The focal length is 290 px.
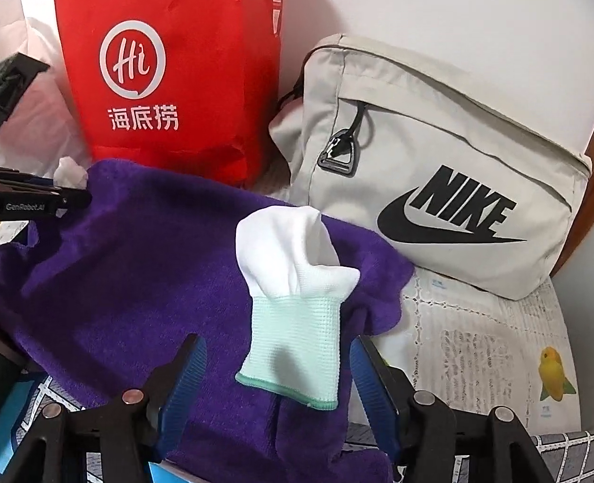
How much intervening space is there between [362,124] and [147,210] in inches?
8.71

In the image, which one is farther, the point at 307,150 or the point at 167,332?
the point at 307,150

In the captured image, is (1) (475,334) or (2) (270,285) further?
(1) (475,334)

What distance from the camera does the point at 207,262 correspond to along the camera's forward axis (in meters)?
0.24

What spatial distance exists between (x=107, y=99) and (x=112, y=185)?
10.1 cm

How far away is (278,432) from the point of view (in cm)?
14.5

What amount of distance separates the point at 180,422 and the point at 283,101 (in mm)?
311

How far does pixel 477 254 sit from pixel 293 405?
0.20m

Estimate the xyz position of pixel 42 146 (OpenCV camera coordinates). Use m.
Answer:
(-0.319, -0.131, 0.248)

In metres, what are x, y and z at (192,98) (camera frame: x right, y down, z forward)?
(-0.092, -0.131, 0.229)

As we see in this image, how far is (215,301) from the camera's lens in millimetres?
211

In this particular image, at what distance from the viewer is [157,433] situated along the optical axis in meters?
0.06

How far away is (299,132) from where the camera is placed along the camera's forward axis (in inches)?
10.33

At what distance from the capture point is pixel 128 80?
218 mm

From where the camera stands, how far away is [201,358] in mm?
101

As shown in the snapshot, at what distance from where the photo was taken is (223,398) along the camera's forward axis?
0.16m

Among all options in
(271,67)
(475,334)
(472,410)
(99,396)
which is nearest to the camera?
(99,396)

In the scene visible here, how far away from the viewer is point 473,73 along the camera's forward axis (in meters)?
0.27

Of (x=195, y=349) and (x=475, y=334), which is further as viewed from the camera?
(x=475, y=334)

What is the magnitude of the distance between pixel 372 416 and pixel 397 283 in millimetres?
154

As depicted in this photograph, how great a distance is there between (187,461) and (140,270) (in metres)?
0.16

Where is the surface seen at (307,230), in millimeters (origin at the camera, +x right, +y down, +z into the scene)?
(6, -6, 164)

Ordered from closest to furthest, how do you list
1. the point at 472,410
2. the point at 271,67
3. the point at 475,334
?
the point at 472,410
the point at 475,334
the point at 271,67
